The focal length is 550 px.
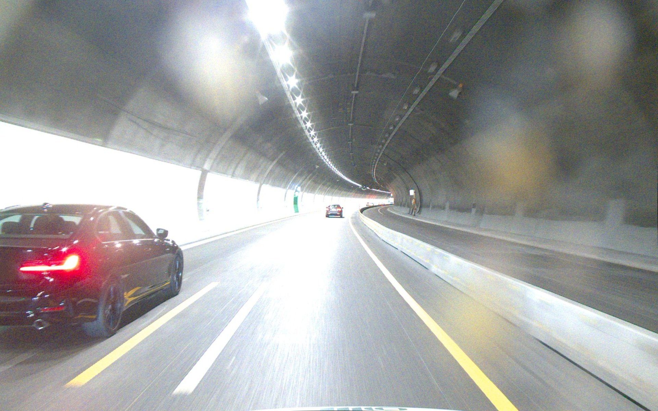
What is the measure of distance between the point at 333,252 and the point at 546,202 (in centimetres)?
1301

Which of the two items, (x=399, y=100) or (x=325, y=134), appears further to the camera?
(x=325, y=134)

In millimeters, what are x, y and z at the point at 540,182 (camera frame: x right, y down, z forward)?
(9780, -881, 26210)

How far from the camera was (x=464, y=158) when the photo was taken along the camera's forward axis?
38.0 meters

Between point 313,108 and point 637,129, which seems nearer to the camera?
point 637,129

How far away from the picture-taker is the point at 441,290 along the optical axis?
10.0 meters

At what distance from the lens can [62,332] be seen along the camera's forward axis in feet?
16.6

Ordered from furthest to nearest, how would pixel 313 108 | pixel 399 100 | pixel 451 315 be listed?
pixel 313 108, pixel 399 100, pixel 451 315

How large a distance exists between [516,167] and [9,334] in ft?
90.8

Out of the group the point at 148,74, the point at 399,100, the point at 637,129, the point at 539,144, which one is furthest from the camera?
the point at 399,100

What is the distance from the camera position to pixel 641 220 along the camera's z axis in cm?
1766

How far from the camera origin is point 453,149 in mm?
39122

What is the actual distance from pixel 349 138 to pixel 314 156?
10.1 meters

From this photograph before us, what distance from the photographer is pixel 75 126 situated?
14.1m

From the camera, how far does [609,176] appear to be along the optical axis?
1975 cm

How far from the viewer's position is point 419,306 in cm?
835

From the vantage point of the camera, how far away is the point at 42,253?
16.2 feet

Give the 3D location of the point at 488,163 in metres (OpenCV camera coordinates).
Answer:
(9.32, -2.25, 33.48)

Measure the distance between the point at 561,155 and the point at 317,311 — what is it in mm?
18462

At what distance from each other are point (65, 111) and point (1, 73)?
2.80 meters

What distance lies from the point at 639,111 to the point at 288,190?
56.2 m

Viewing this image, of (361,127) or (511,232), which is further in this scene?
(361,127)

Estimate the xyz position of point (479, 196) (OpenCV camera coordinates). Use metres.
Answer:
(9.90, -0.38, 37.61)
